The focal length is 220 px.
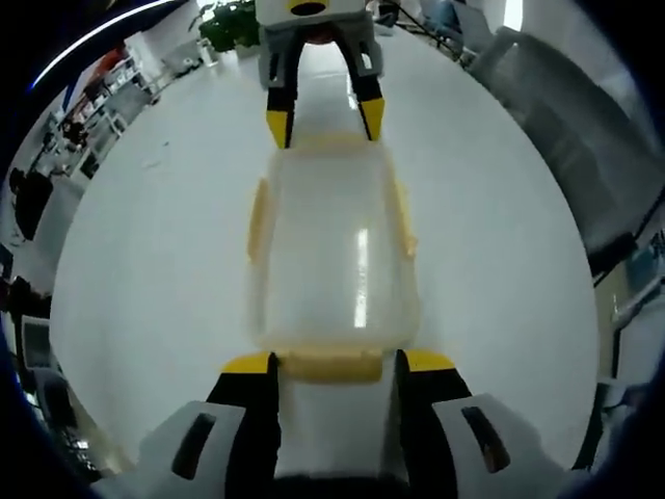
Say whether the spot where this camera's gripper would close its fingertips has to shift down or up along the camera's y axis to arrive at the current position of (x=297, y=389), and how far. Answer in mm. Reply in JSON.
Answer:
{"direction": "down", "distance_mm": 37}

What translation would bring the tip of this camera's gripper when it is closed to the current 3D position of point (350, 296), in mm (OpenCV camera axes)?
(11, -21, 15)

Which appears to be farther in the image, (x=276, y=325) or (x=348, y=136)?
(x=348, y=136)

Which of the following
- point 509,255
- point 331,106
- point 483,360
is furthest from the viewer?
point 331,106

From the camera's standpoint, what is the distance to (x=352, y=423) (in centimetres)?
10.5

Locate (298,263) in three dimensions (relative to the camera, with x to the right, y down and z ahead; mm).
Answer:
(-27, 9, 151)

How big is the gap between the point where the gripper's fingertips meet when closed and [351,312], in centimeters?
1.9

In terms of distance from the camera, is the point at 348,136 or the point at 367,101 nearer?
the point at 367,101

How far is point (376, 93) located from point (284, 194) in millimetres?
121

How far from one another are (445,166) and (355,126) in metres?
0.104

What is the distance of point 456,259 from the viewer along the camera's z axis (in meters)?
0.142

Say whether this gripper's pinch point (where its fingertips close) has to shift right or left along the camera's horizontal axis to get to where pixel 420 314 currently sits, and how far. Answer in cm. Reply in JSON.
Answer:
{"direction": "right", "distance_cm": 5.5}

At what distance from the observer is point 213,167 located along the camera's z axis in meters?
0.212

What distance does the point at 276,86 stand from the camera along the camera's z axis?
0.491 ft

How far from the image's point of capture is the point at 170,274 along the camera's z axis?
0.527ft

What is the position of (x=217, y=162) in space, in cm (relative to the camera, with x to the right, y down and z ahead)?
(-14.0, -10.1, 21.5)

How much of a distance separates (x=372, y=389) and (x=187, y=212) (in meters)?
0.228

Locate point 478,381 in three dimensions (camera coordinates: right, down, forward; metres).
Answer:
(0.094, 0.087, 0.106)

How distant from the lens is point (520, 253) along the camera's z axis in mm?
137

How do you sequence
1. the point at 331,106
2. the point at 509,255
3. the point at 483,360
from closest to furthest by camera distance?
the point at 483,360
the point at 509,255
the point at 331,106

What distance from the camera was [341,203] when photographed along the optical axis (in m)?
0.169

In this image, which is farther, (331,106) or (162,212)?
(331,106)

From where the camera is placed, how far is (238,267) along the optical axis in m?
0.156

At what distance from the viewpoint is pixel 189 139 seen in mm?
258

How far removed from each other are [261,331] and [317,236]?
0.254ft

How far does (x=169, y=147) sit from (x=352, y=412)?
1.426 ft

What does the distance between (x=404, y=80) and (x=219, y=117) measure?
0.302 meters
